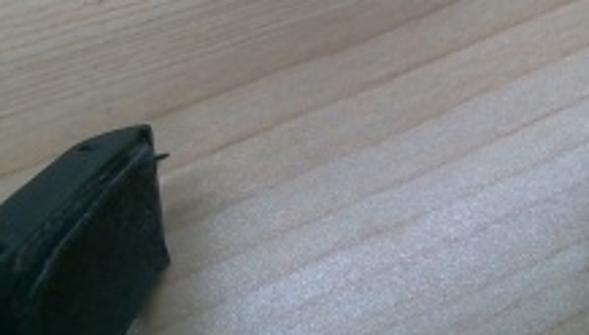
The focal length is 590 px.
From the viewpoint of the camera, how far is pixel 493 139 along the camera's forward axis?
0.105 meters

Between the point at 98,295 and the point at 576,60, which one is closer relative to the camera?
the point at 98,295

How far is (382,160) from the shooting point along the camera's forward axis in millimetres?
106

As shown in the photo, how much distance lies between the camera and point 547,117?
0.347 feet

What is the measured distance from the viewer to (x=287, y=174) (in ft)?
0.348

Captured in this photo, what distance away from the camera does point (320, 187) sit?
105 millimetres

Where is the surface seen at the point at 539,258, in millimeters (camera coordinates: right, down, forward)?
(41, 15, 96)

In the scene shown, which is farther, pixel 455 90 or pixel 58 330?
pixel 455 90

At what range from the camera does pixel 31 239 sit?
6.3 centimetres

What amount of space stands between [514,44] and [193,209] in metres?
0.070

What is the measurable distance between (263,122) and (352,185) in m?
0.021

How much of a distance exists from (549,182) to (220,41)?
6.9 centimetres

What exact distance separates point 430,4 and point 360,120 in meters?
0.031

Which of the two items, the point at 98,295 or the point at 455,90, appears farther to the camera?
the point at 455,90

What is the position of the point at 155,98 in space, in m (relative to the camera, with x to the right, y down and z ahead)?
(-0.026, -0.013, 0.115)

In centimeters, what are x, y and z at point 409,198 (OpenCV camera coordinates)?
(2.0, 0.5, 10.2)

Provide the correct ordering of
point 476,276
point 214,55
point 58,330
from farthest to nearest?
point 214,55 → point 476,276 → point 58,330

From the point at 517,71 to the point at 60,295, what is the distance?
8.7 cm

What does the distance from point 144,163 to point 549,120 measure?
0.237 ft

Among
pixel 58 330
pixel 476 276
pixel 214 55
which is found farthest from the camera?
pixel 214 55

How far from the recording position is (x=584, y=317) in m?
0.092

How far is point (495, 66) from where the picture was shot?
0.111 m

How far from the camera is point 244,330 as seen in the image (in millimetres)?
97
